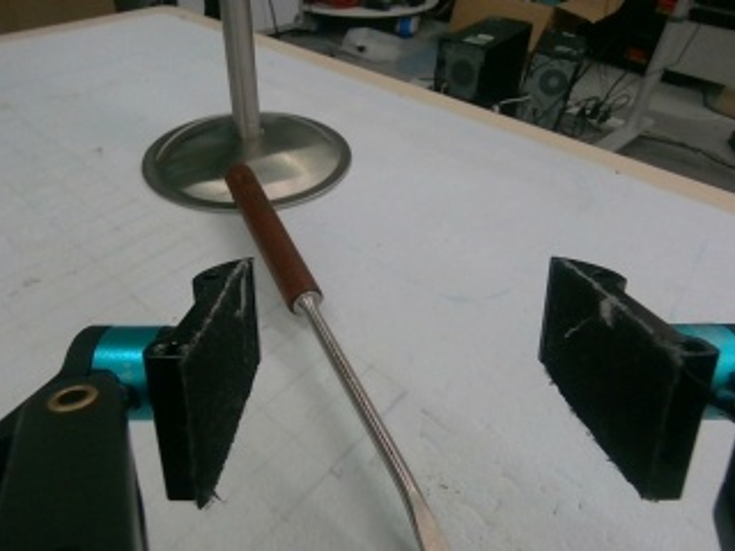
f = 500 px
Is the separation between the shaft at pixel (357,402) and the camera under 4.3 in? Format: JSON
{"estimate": false}
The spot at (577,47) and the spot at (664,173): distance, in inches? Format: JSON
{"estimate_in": 58}
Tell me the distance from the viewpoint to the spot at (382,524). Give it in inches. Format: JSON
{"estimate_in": 7}
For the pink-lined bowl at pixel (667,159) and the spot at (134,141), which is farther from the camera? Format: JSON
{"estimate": null}
